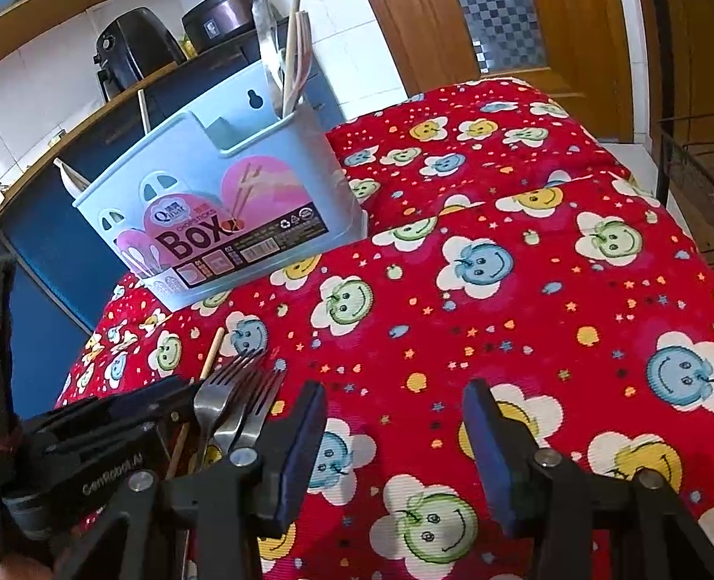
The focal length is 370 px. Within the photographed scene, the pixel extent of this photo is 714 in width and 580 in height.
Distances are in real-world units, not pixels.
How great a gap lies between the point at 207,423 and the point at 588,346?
185mm

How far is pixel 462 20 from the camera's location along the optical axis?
95.4 cm

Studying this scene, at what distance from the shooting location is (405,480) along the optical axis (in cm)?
12.1

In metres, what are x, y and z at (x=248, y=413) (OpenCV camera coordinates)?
(-0.058, 0.064, 0.176)

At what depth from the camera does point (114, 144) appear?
0.604 m

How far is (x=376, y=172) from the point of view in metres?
0.317

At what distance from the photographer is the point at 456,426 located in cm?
12.8

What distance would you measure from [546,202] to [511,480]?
160mm

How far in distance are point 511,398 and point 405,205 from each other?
175 millimetres

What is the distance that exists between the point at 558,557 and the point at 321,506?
107 millimetres

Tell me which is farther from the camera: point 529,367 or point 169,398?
point 169,398

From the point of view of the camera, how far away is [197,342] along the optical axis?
23.4cm

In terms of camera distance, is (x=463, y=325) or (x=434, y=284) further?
(x=434, y=284)

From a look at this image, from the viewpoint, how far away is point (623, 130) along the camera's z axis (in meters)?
1.007

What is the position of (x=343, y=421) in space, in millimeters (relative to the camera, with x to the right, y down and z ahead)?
(-7, 58, 155)

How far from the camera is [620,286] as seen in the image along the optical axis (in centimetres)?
13.0

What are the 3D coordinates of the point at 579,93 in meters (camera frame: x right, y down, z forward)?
(0.779, -0.724, 0.987)

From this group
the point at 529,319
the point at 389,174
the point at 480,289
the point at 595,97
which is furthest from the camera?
the point at 595,97

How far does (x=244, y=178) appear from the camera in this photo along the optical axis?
0.656 ft

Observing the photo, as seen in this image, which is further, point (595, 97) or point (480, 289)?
point (595, 97)

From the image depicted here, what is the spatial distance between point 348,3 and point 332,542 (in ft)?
4.839

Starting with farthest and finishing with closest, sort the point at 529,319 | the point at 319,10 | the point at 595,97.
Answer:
the point at 319,10
the point at 595,97
the point at 529,319

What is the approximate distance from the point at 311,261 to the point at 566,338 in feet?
0.510
